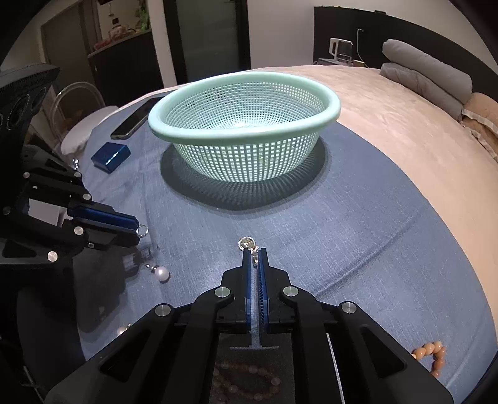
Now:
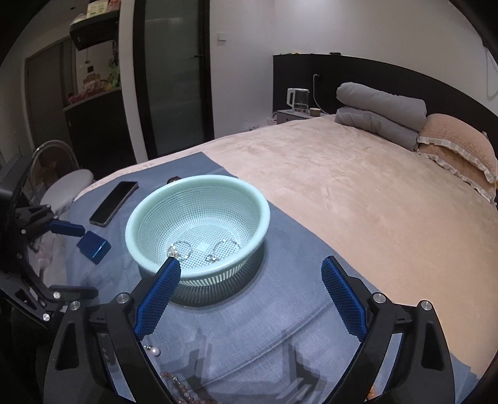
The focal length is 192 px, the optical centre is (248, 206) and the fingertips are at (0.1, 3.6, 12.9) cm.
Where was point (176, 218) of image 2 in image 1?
[215, 116]
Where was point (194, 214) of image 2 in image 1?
[237, 112]
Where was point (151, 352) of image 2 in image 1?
[157, 275]
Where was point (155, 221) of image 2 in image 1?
[189, 114]
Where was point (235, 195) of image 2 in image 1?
[290, 93]
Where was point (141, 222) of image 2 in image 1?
[170, 110]
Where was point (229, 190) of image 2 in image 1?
[283, 86]
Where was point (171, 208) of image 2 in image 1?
[210, 103]
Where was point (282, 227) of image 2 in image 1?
[342, 135]
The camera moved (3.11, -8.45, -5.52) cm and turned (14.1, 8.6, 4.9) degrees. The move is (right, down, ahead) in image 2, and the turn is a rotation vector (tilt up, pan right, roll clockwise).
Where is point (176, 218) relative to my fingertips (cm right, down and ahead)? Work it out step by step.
Same point in image 1: (215, 116)
Lens distortion: too large to triangulate
Estimated depth ≈ 33.6 cm
Right of the camera ≈ -13.2 cm
Down from the camera ≈ 2.1 cm
From the fingertips = (right, down, depth) − fingertips = (-13.2, 2.1, 33.6) − (0.1, 3.6, 12.9) = (-13.3, -1.5, 20.7) cm
Is that point where the fingertips would close? no
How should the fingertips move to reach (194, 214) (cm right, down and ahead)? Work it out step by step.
Same point in image 1: (237, 112)
Lens distortion: too large to triangulate
Estimated depth ≈ 35.2 cm
Right of the camera ≈ -10.2 cm
Down from the camera ≈ 1.4 cm
From the fingertips = (right, down, depth) − fingertips = (-10.2, 1.4, 35.2) − (0.1, 3.6, 12.9) = (-10.3, -2.2, 22.3) cm
Is that point where the fingertips would close? no
